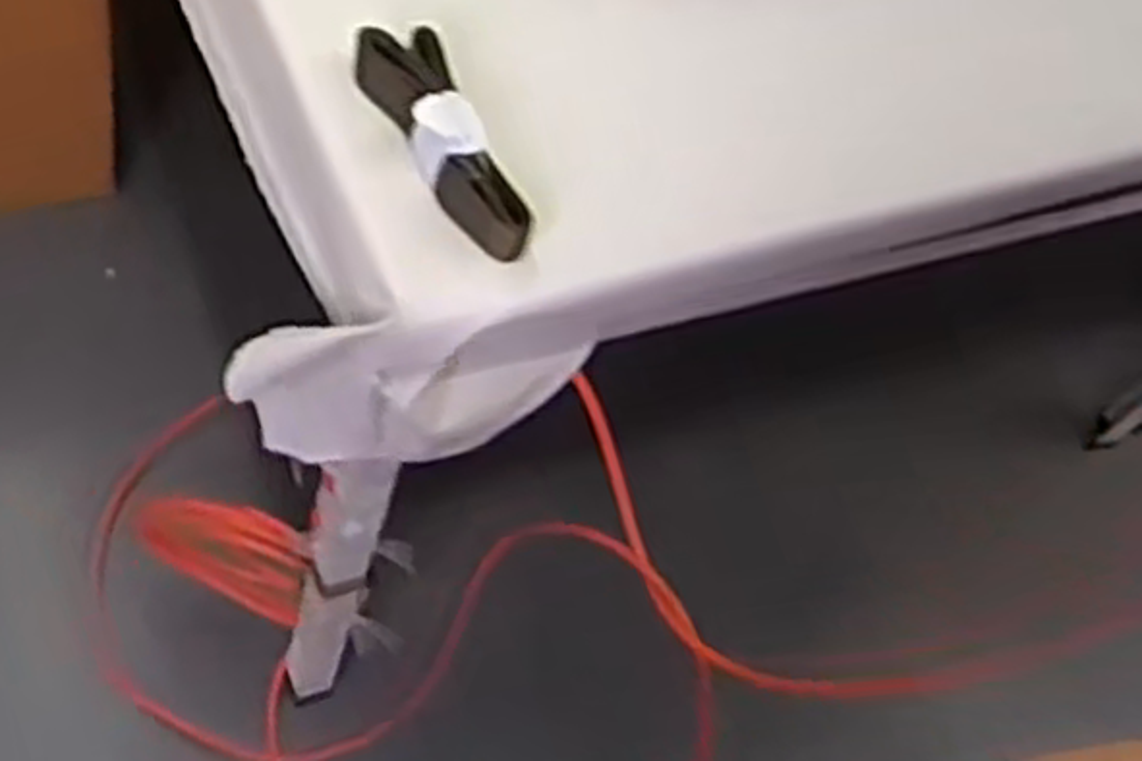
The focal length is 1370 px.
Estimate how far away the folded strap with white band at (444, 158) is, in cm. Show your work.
Edges: (378, 27), (504, 262)
True span ≈ 17.9 cm
Apparent span = sqrt((504 - 378)^2 + (262 - 27)^2) = 267 px
Distance = focal length * true span / apparent span = 1370 * 17.9 / 267 = 91.8 cm
